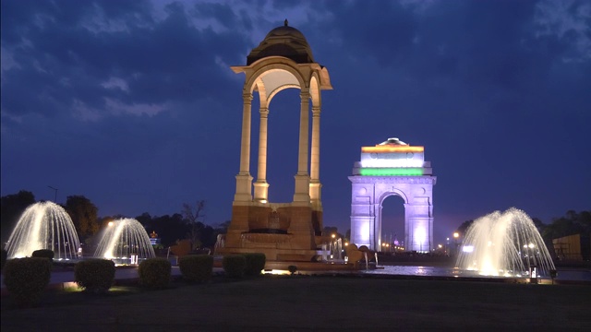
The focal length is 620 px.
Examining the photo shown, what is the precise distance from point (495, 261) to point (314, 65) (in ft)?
49.0

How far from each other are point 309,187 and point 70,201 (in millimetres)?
27977

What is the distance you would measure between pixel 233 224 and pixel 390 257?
2309cm

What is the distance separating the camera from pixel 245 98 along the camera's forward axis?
111ft

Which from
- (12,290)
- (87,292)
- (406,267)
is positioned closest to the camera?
(12,290)

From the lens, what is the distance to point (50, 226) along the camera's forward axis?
107ft

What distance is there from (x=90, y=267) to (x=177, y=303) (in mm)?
2264

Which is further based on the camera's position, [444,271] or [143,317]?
[444,271]

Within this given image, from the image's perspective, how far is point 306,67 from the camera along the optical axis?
32.8 metres

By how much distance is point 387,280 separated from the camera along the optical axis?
68.0ft

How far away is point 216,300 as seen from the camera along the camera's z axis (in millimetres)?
13000

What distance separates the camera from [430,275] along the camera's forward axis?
2422 cm

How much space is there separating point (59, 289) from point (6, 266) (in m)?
2.76

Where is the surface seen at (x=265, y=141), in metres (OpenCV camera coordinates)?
(-1.72, -1.40, 35.25)

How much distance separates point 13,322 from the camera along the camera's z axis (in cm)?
758

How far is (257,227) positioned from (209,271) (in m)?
14.4

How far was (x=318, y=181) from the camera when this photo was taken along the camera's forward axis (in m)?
34.8

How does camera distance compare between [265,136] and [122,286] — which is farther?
[265,136]

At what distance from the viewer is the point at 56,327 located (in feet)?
26.9

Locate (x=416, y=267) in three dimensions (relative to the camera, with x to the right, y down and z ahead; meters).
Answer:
(6.87, 5.82, 35.19)

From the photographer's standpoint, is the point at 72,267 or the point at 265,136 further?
the point at 265,136

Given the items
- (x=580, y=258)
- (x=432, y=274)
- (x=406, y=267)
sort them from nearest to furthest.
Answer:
(x=432, y=274) < (x=406, y=267) < (x=580, y=258)

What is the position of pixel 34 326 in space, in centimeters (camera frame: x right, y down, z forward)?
(-330, 204, 781)
